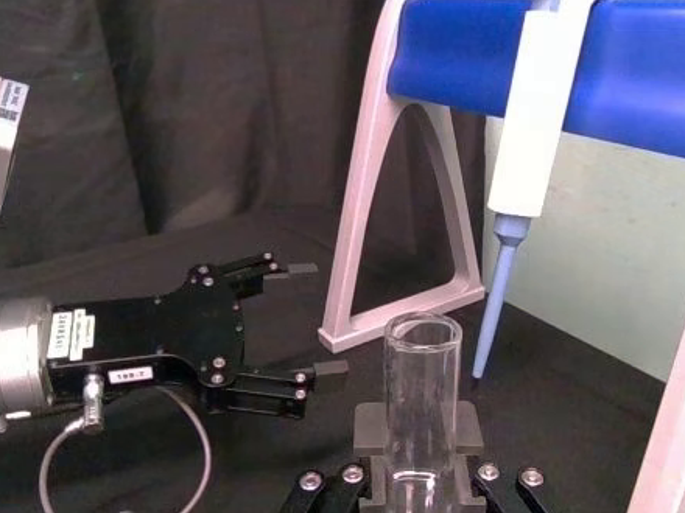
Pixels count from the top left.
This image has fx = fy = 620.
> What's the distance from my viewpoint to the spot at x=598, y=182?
31.0 in
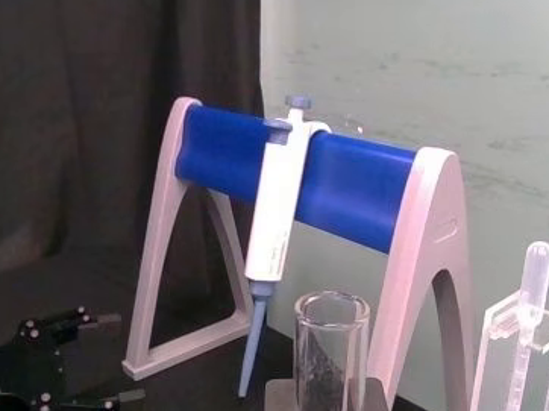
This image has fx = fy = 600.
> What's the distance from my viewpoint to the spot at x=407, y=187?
14.9 in
